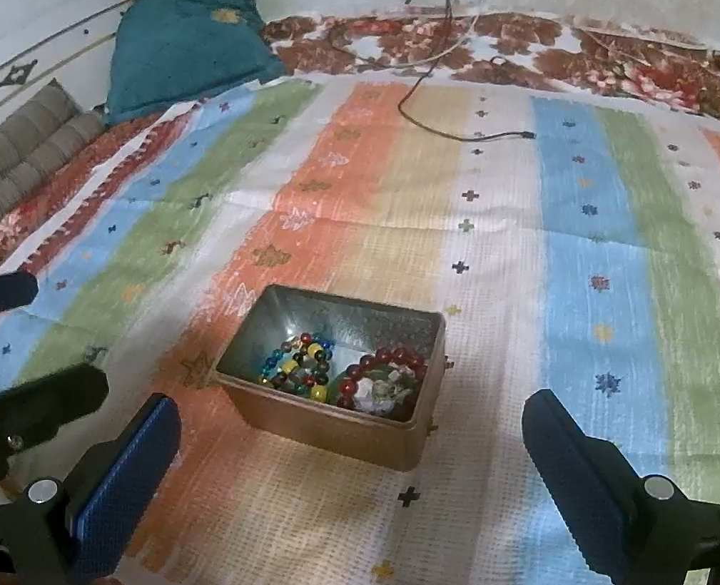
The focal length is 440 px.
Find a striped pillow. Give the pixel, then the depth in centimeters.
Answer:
[17,156], 65.3 centimeters

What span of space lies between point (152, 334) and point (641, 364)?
0.439 m

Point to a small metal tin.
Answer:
[246, 367]

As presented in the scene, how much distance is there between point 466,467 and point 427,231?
0.835 ft

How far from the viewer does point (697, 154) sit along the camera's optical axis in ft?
1.716

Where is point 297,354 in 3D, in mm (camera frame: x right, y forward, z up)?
(-51, 360, -51)

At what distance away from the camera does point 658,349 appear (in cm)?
31.8

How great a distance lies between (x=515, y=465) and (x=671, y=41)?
3.458 ft

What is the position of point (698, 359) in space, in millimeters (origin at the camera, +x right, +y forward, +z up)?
(302, 303, -62)

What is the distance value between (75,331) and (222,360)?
0.767 feet

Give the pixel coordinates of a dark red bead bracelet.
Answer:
[385, 378]

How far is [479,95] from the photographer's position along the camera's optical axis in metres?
0.676

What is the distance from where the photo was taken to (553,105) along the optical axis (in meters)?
0.641

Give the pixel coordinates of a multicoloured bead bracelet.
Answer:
(296, 361)

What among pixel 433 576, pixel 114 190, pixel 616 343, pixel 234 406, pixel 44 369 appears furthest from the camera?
pixel 114 190

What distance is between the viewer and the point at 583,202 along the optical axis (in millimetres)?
459

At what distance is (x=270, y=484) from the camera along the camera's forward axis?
0.922 feet

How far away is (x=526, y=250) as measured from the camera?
41.4 centimetres

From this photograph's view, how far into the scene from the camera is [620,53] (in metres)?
0.727

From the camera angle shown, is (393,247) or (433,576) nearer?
(433,576)

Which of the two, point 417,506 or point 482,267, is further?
point 482,267
